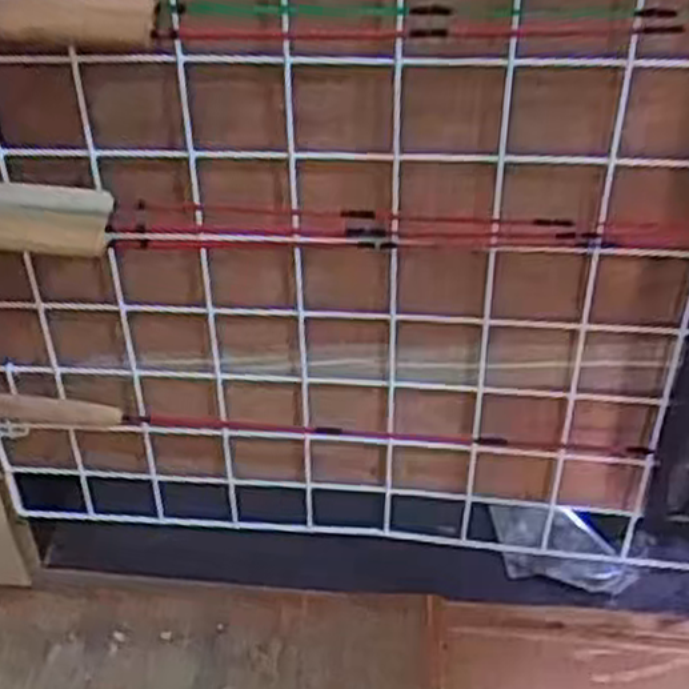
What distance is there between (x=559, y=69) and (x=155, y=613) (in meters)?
0.462

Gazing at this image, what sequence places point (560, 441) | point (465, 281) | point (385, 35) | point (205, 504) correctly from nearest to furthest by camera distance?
point (385, 35) → point (465, 281) → point (560, 441) → point (205, 504)

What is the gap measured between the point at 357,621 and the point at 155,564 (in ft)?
0.704

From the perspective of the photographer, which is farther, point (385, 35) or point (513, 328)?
point (513, 328)

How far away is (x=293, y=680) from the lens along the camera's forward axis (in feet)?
2.400

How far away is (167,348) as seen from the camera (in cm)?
71.9

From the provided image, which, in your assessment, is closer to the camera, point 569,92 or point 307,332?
point 569,92

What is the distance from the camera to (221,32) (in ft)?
1.777

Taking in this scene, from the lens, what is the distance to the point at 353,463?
775mm

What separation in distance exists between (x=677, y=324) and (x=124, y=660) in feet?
1.413

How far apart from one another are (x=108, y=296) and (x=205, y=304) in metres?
0.065

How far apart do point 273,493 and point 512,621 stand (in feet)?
0.777

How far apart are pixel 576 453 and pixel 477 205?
21.2 cm

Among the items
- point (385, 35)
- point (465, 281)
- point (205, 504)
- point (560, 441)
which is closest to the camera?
point (385, 35)

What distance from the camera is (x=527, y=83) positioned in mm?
582

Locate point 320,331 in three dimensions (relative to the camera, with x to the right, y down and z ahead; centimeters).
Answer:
(-1.6, -0.9, 70.0)

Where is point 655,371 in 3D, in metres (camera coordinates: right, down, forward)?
(0.198, 0.018, 0.702)

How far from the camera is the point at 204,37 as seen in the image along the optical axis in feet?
1.785

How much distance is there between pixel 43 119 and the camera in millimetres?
606

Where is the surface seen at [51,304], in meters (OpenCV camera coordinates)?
(-0.194, -0.027, 0.697)

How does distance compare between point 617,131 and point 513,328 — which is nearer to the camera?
point 617,131

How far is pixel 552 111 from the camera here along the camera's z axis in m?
0.595

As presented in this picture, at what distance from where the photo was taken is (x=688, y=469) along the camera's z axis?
730 mm
